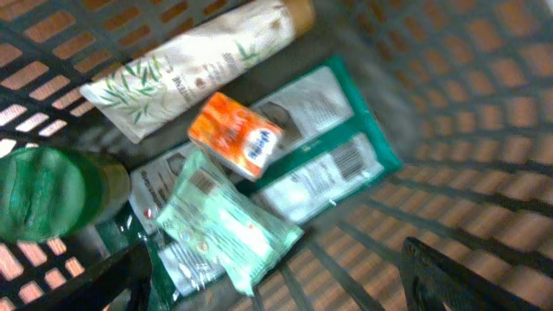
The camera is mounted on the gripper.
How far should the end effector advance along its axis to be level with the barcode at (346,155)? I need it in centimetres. 19.4 cm
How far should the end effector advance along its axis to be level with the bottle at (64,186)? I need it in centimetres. 8.7 cm
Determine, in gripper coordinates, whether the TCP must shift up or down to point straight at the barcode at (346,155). down
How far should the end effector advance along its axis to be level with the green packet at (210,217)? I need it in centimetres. 12.4 cm
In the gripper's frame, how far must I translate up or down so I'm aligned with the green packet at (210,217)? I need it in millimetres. 82 mm down
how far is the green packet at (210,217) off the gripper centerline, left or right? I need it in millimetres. 57 mm to the left
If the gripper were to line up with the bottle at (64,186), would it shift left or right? left
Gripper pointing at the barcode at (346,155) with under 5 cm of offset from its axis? no
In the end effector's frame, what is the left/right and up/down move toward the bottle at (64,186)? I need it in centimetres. 14.2 cm to the left, 2.8 cm down
